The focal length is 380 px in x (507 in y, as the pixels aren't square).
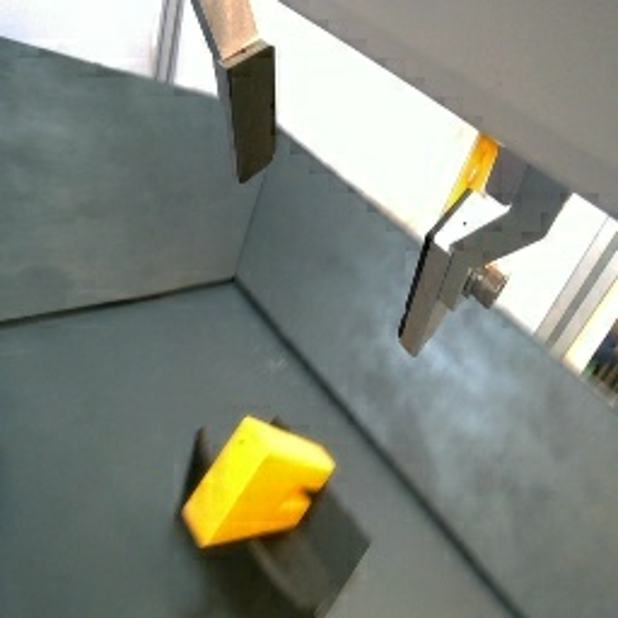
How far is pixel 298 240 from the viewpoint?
1.829 ft

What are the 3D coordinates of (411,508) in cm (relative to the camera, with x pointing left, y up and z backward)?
(-12.0, -16.1, -41.0)

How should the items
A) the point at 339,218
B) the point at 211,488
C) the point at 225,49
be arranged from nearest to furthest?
1. the point at 225,49
2. the point at 211,488
3. the point at 339,218

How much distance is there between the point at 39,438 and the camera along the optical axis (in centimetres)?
30.1

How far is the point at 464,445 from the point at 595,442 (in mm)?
134

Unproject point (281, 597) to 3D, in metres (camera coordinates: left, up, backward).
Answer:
(0.013, -0.135, -0.236)

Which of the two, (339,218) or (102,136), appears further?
(339,218)

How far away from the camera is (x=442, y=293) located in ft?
0.382

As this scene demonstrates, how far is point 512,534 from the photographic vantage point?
0.388 meters

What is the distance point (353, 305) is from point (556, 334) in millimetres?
263

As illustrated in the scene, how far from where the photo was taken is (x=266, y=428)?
21.9 centimetres

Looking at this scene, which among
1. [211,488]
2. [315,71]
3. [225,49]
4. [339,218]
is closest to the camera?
[225,49]

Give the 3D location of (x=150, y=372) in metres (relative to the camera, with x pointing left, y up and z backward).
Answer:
(0.156, -0.048, -0.391)

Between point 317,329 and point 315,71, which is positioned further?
point 315,71

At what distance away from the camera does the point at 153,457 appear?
0.330m

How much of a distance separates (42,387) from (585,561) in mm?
528

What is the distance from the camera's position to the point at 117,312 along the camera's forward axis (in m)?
0.429

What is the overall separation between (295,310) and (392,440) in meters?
0.181

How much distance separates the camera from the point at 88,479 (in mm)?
295

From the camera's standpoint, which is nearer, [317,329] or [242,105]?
[242,105]

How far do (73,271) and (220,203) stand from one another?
21.2cm

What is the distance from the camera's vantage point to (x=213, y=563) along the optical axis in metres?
0.280

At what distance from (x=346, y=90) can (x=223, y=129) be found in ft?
0.799
